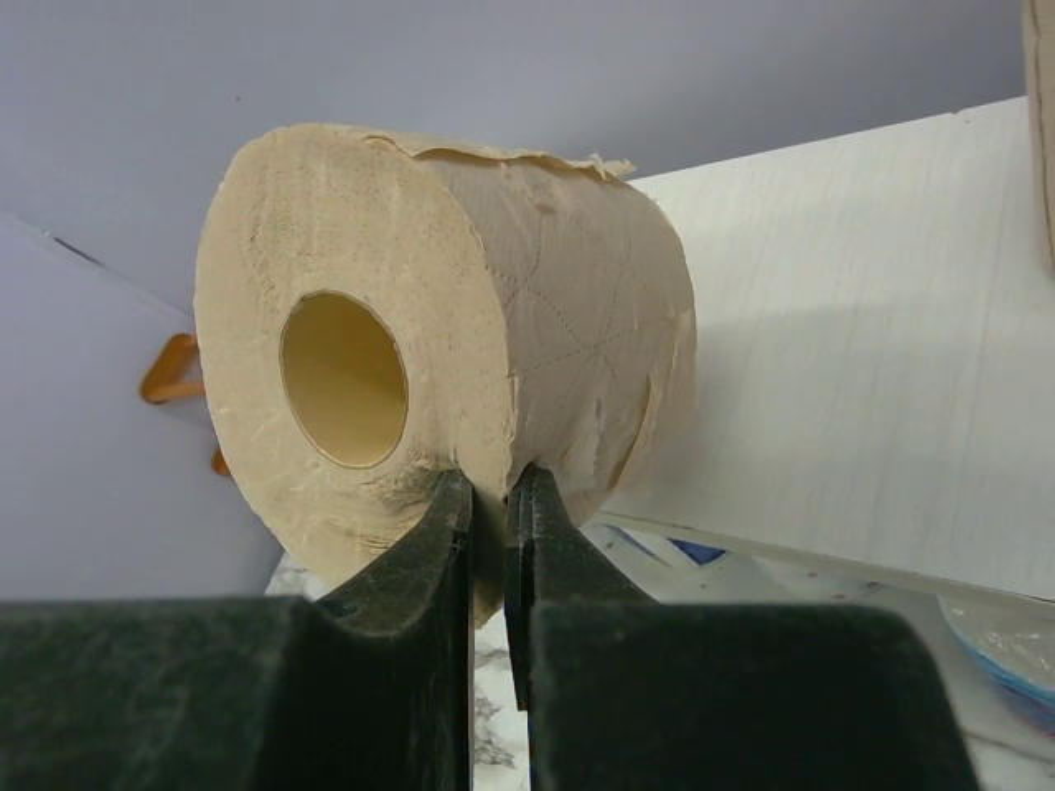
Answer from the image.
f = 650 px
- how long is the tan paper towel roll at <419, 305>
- 131 mm
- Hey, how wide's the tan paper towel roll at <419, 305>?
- 76 mm
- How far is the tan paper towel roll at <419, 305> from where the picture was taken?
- 127 mm
